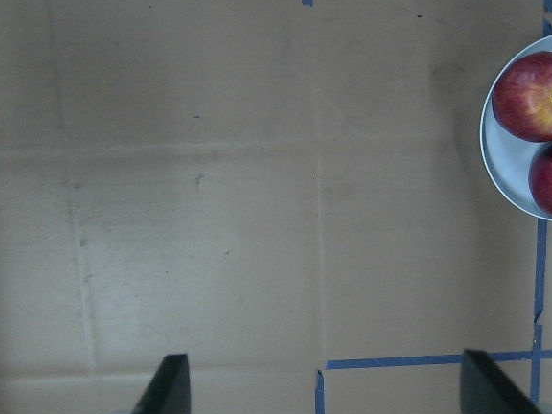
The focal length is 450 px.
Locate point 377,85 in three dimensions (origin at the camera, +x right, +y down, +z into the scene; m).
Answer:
(0.100, -0.120, 0.436)

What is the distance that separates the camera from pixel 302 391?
0.487 meters

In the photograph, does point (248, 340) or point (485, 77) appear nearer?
point (485, 77)

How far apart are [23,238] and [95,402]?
193 millimetres

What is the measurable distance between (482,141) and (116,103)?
0.360m

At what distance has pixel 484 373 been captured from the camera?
0.416 ft

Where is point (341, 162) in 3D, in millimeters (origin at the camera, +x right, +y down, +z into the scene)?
(66, -45, 448)

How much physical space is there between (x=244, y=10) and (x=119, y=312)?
33.4cm

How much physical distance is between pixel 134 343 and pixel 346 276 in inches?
9.32

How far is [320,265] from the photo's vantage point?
46.5cm

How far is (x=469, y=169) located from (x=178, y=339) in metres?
0.352

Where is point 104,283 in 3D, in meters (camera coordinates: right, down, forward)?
(-0.179, 0.080, 0.471)

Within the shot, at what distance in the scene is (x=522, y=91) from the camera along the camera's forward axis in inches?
14.58

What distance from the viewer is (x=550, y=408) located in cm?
48.7

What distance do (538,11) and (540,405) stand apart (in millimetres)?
420

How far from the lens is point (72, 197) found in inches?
18.03

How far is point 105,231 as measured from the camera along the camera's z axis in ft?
1.519

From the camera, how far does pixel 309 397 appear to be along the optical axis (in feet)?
1.600

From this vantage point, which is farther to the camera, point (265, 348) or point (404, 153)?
point (265, 348)

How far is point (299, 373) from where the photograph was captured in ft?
1.586

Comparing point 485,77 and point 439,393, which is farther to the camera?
point 439,393
